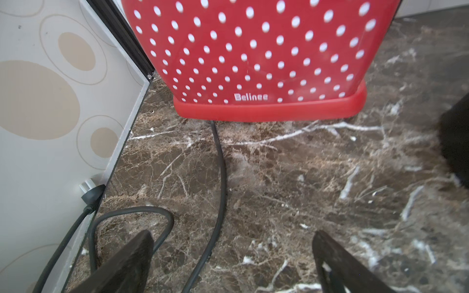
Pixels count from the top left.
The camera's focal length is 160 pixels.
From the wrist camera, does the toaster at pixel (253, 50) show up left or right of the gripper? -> right
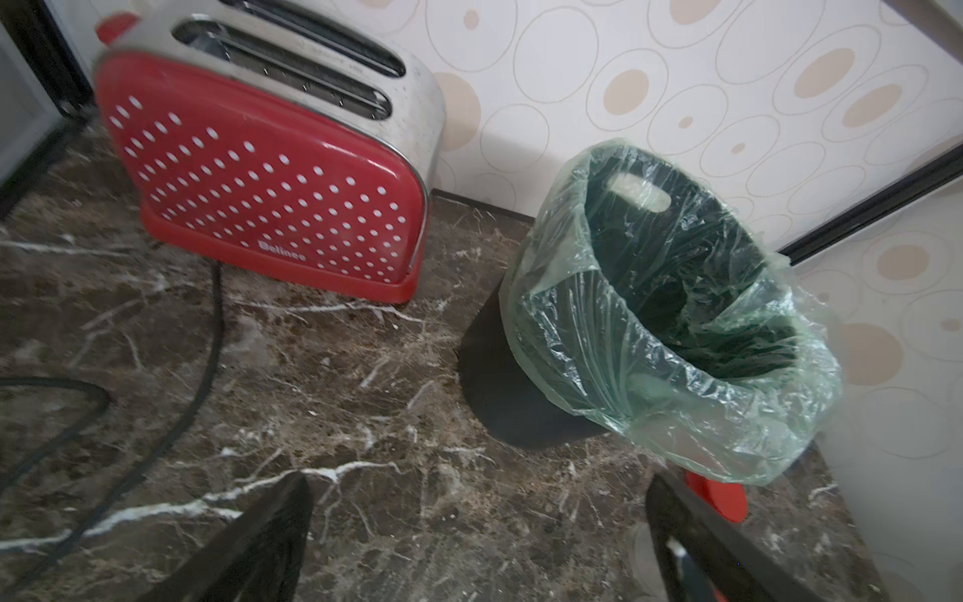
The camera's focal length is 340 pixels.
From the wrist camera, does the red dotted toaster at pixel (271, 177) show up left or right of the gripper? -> left
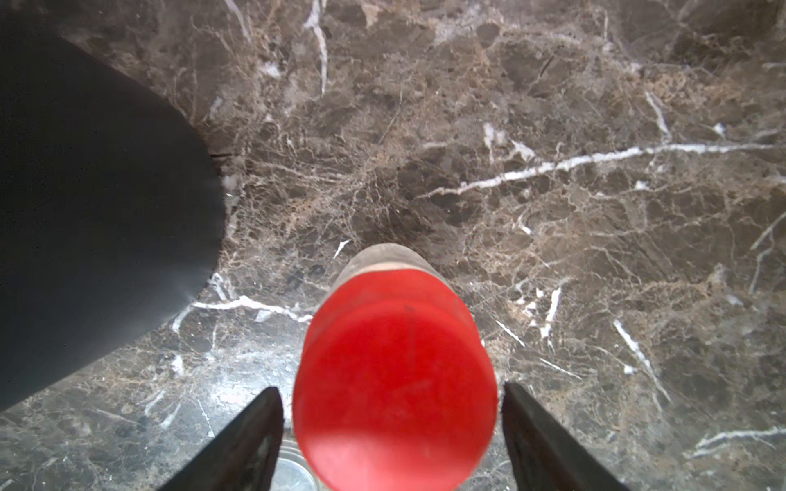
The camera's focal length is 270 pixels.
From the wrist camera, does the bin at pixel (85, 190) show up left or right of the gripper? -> left
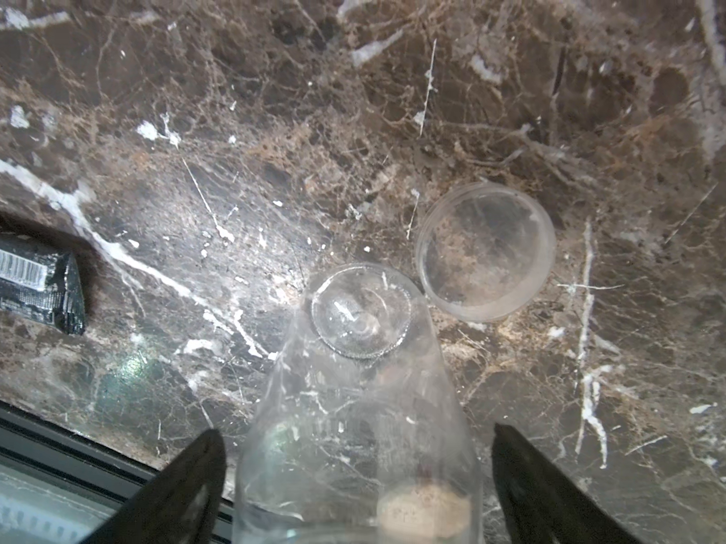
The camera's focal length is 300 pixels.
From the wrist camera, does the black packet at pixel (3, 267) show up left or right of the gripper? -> left
